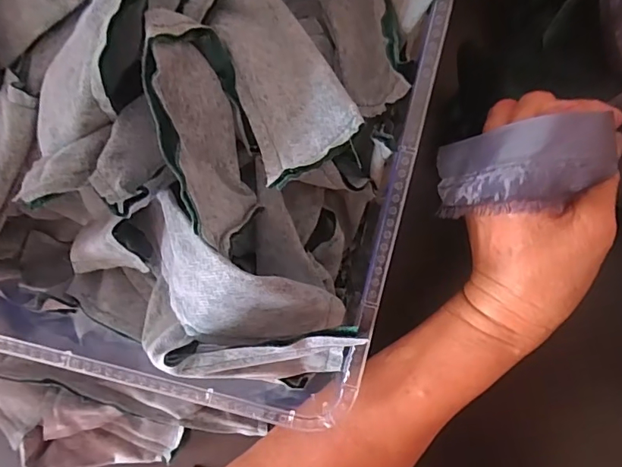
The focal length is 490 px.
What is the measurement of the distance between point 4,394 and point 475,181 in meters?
0.369

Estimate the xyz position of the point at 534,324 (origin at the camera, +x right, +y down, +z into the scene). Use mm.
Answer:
(115, 47, 239)

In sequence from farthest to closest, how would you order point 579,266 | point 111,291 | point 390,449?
point 111,291, point 390,449, point 579,266

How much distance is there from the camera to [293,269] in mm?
281

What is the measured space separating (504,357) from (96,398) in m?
0.299

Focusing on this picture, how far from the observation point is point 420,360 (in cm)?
25.7

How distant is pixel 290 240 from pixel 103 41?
0.412ft

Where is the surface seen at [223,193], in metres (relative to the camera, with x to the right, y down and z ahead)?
(-0.044, -0.020, 0.255)

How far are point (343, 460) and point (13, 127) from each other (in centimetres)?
23.6

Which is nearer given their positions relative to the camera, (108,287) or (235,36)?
(235,36)

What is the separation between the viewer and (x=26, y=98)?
25.3cm

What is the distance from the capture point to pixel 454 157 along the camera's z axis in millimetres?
255

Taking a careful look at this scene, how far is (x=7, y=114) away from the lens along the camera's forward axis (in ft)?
0.840

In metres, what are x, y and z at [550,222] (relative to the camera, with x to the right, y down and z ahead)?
(0.111, -0.005, 0.218)

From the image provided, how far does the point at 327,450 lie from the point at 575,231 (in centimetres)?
16.7

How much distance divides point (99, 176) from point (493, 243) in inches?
7.65

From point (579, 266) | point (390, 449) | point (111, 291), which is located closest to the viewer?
point (579, 266)

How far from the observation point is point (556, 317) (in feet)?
0.782

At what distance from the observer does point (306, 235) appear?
0.293 metres

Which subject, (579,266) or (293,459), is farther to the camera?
(293,459)

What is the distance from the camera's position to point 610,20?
261 millimetres

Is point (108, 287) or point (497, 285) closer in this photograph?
point (497, 285)

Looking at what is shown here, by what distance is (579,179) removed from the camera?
0.213 meters
